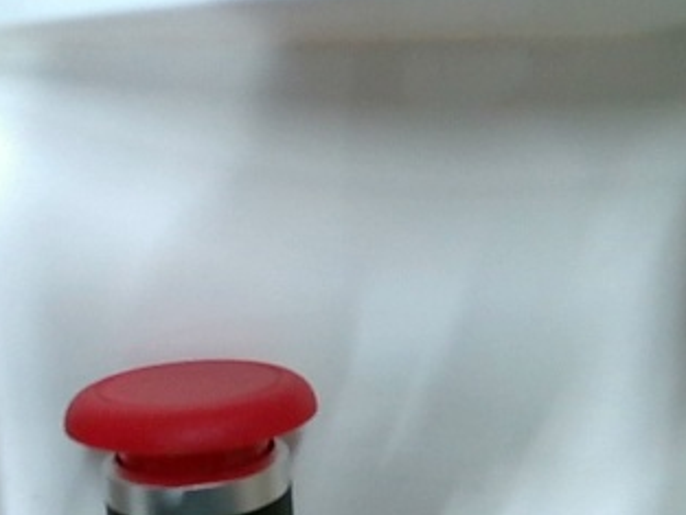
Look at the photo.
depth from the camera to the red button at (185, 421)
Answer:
Somewhere near 13.0 centimetres.
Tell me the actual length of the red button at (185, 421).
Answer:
Roughly 3.9 centimetres at its longest.
